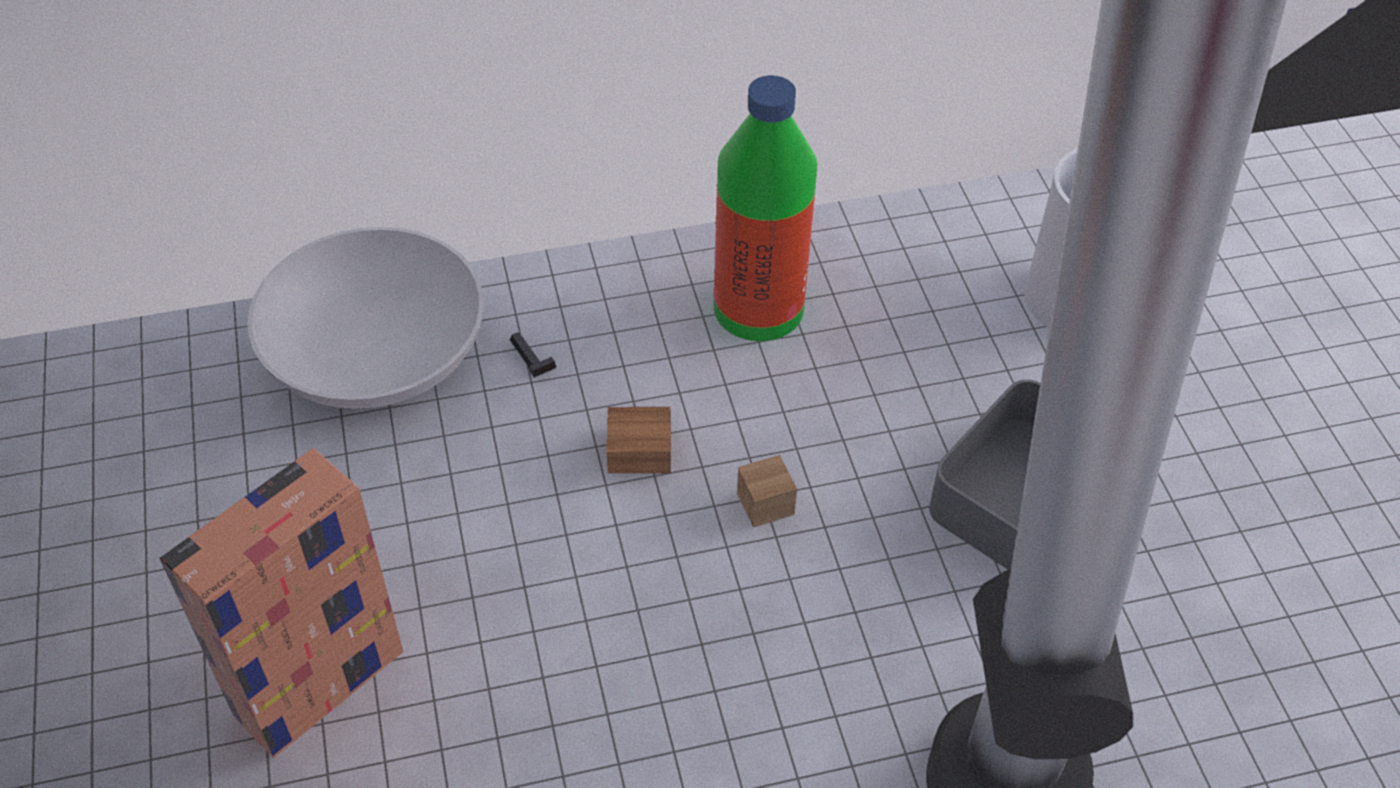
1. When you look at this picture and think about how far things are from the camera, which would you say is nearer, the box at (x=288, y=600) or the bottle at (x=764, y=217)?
The box
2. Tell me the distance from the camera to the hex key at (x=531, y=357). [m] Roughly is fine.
1.07 meters
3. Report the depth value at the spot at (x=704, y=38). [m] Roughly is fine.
2.74 meters
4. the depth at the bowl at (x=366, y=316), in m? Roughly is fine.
1.10 meters
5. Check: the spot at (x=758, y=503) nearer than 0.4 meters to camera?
No
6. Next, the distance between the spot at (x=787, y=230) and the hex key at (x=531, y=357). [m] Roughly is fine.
0.20 meters
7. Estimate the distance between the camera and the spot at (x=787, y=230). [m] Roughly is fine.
1.01 meters
